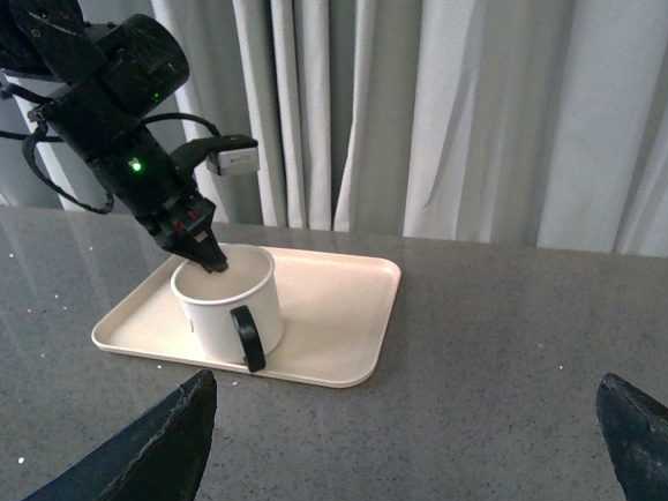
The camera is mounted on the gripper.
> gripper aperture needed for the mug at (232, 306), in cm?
8.8
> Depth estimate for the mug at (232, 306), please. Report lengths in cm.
40.4
